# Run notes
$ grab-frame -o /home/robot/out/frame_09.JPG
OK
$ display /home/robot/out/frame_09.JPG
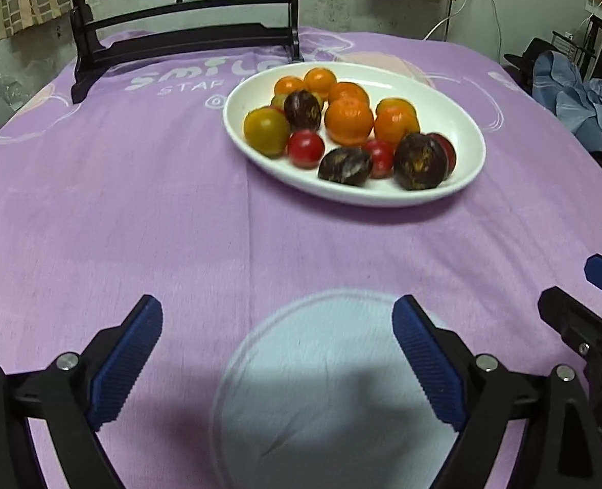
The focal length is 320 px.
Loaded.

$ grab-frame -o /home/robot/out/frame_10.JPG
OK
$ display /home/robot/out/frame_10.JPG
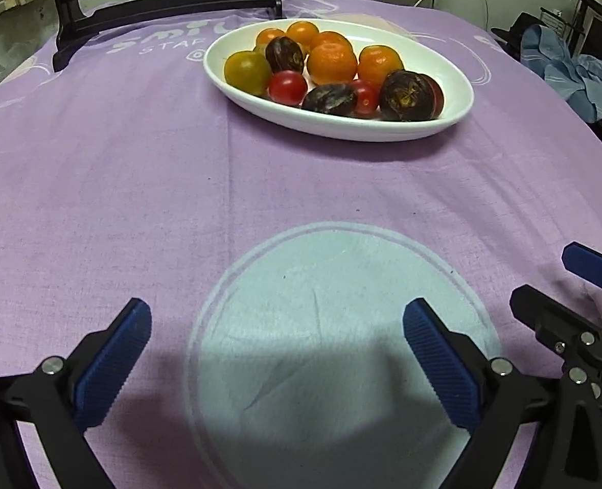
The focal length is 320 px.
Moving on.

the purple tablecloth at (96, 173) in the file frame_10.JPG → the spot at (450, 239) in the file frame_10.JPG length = 24.3 centimeters
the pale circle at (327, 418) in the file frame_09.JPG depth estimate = 14.7 centimeters
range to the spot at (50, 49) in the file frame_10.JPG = 33.5 centimeters
